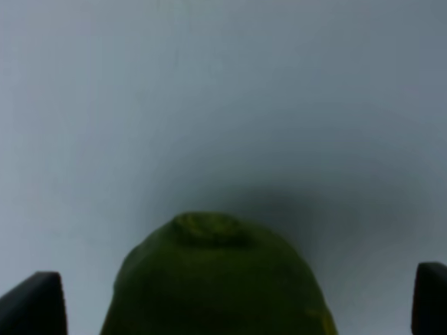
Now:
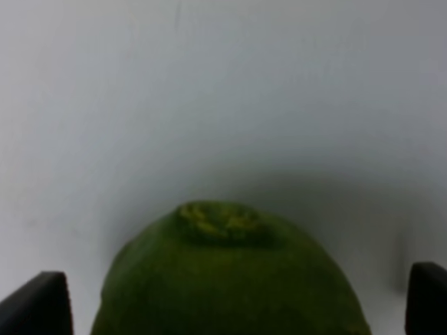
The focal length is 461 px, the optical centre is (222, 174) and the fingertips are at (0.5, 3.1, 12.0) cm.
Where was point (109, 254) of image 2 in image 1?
[122, 255]
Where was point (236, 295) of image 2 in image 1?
[219, 285]
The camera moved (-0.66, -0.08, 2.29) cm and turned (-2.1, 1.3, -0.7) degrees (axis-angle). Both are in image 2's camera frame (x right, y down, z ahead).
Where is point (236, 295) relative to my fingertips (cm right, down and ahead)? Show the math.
In image 1: (219, 285)
Lens distortion: small
Without the rotation = (219, 285) rotated by (2.1, -1.3, 0.7) degrees = (207, 267)
Disparity in x = 207 - 236 = -29 px
Pixels from centre = 207 - 222 = -15 px
Depth = (focal length * move right - pixels from centre * move ahead) / disparity = (461 * (-0.66) - (-15) * 2.29) / (-29) = (-304.26 - (-34.35)) / (-29) = -269.91 / (-29) = 9.3 cm
Right of the camera = (x - centre x) * depth / focal length = (236 - 222) * 9.3 / 461 = 0.3 cm
Down from the camera = (y - centre y) * depth / focal length = (295 - 174) * 9.3 / 461 = 2.4 cm
Offset = (right, down, depth) - fingertips = (0.3, 2.4, 9.3) - (0.5, 3.1, 12.0) = (-0.2, -0.7, -2.7) cm
Would closing now pinch that exact spot? maybe
